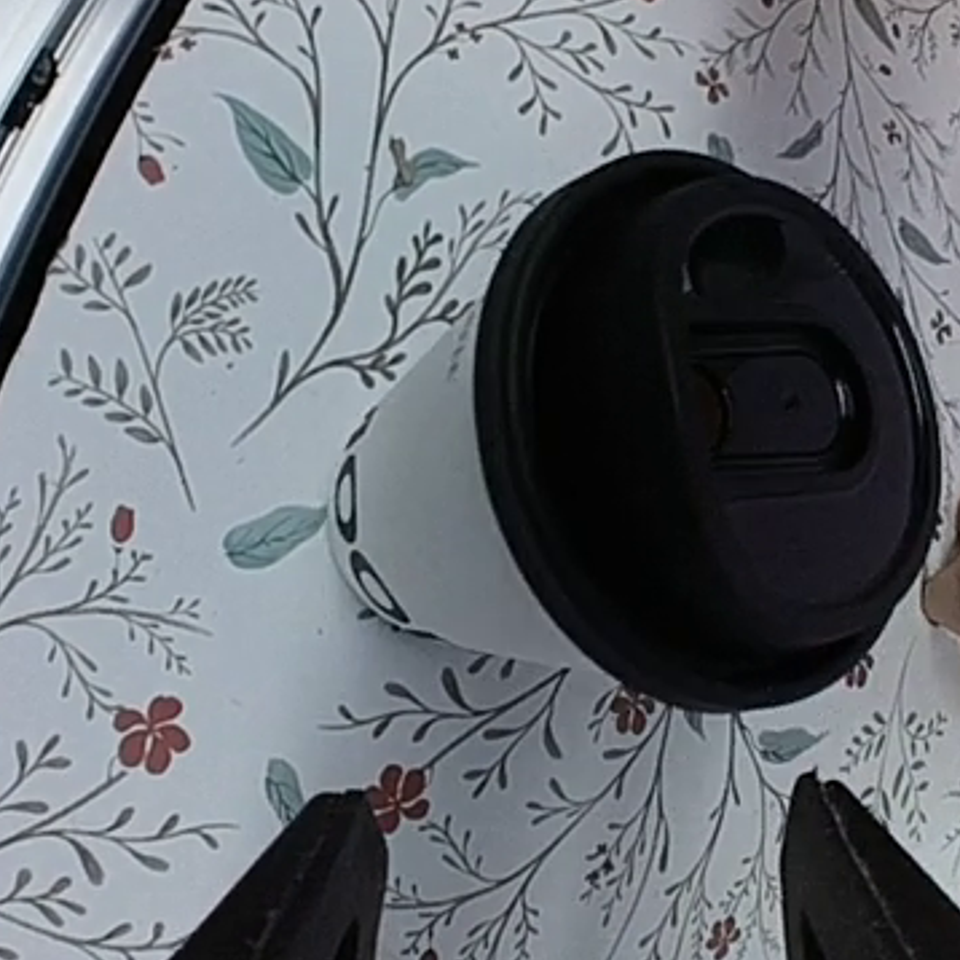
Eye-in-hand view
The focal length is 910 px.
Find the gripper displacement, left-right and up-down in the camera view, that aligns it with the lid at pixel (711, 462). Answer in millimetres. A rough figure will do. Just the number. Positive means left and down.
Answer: (-19, -23)
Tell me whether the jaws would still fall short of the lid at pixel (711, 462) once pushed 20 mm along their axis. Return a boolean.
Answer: True
